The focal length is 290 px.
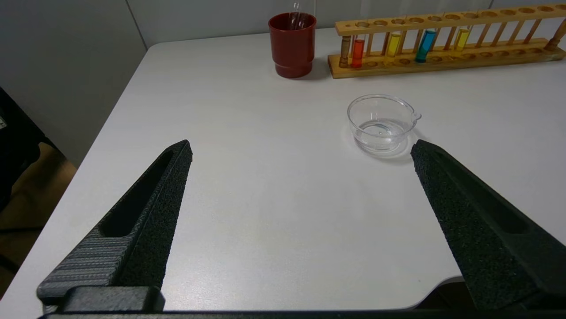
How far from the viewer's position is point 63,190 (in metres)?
1.421

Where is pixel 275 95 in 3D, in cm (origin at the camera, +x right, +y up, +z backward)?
(-0.7, 10.5, -48.2)

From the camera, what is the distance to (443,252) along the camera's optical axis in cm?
27.8

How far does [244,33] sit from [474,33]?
0.485 m

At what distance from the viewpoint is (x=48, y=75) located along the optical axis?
2.436 ft

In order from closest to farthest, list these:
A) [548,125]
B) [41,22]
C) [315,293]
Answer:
[315,293], [548,125], [41,22]

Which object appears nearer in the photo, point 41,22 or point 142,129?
point 142,129

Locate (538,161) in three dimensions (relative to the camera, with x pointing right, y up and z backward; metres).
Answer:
(0.317, -0.005, -0.346)

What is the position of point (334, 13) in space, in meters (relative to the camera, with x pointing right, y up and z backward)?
(0.122, 0.325, -0.643)

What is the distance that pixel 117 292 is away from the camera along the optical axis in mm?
62

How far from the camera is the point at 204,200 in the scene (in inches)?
13.65

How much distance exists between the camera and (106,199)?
357mm

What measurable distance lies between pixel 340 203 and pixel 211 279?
0.160m

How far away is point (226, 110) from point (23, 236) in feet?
4.576

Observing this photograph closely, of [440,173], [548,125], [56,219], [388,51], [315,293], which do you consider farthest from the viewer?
[388,51]

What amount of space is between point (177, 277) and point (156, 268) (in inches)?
8.76

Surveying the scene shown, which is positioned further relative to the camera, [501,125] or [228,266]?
[501,125]

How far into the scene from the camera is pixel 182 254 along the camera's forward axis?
298 millimetres

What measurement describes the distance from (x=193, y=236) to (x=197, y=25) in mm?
529

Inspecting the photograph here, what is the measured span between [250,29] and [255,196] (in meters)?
0.471

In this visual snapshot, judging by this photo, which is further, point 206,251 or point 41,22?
point 41,22

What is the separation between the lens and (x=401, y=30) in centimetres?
44.6

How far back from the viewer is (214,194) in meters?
0.352
